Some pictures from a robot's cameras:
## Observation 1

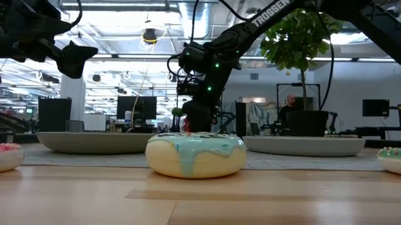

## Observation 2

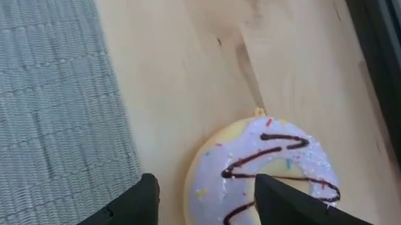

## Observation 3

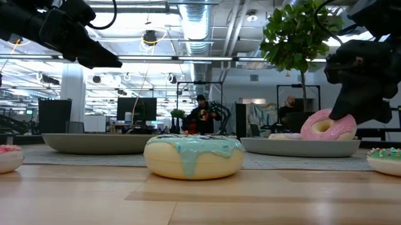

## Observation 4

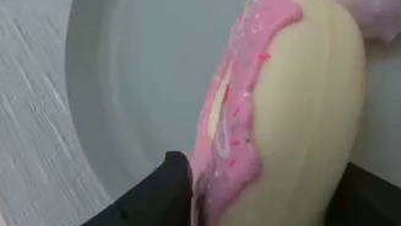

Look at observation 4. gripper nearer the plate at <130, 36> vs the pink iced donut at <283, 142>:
The pink iced donut
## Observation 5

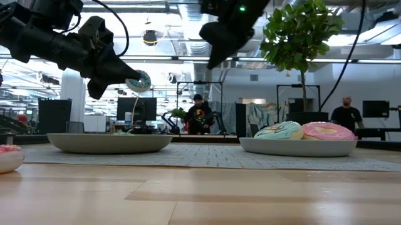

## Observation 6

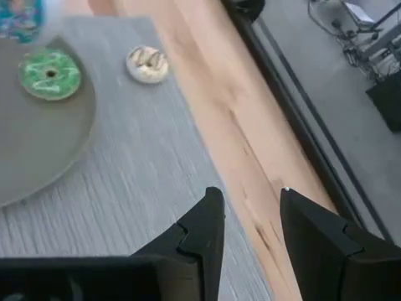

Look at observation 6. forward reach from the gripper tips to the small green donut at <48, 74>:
16.3cm
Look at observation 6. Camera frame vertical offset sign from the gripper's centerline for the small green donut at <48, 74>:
Up
